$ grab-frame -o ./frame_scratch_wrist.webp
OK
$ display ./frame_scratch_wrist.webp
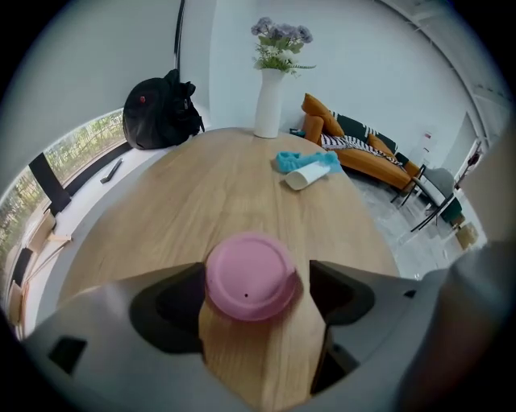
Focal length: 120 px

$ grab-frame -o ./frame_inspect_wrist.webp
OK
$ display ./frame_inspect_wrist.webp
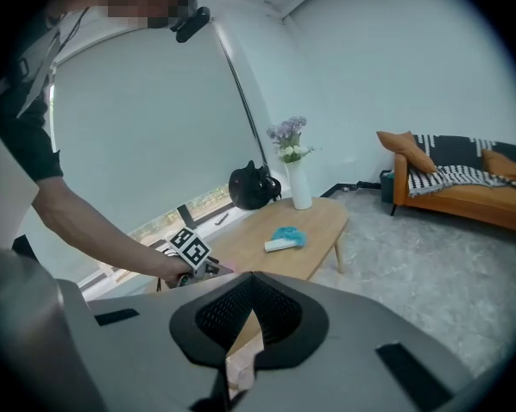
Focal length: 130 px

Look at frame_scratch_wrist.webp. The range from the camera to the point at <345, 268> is 74 millimetres.
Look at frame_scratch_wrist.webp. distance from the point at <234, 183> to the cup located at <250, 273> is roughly 150 millimetres
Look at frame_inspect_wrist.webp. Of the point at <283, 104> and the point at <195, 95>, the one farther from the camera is the point at <283, 104>.
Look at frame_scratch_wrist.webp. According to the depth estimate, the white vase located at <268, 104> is 339 millimetres from the camera.
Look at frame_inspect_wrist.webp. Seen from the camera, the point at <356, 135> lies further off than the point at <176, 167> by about 395 millimetres.
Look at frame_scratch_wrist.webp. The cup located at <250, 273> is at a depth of 105 millimetres.
